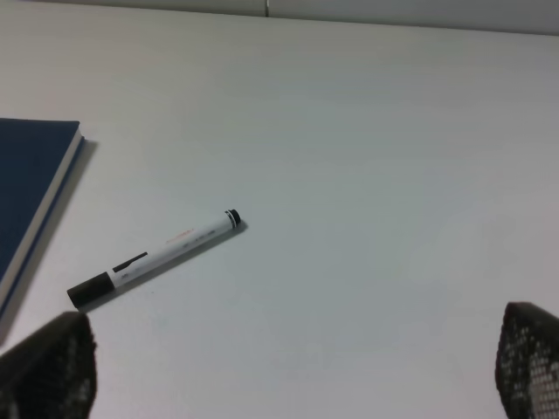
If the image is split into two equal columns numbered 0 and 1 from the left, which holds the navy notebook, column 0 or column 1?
Column 0.
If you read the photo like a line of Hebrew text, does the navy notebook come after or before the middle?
After.
